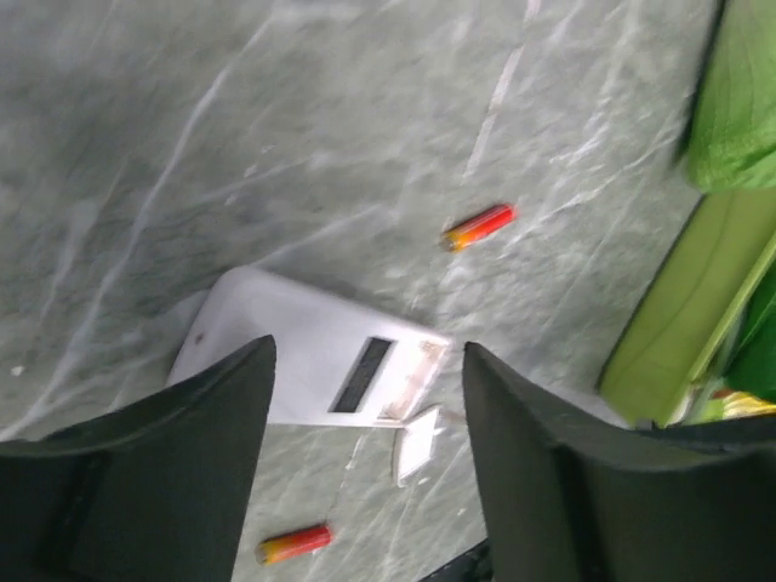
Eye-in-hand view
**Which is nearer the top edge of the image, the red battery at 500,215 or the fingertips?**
The red battery at 500,215

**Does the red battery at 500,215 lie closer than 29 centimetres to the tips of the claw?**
Yes

